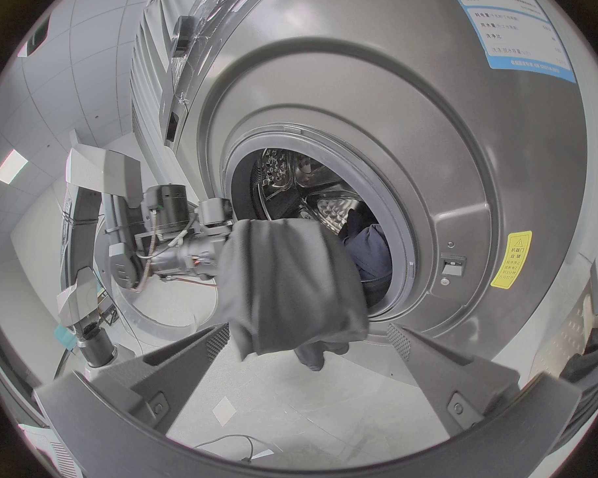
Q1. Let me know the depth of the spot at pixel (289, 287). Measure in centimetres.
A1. Close to 14.3 centimetres.

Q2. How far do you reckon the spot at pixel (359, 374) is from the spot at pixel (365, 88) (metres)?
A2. Looks like 0.619 metres.

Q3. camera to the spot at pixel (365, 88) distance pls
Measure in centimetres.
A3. 8.0 centimetres or so.

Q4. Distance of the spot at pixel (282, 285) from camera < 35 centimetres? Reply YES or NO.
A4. YES

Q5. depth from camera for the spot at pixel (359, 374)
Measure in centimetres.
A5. Somewhere near 41.1 centimetres.

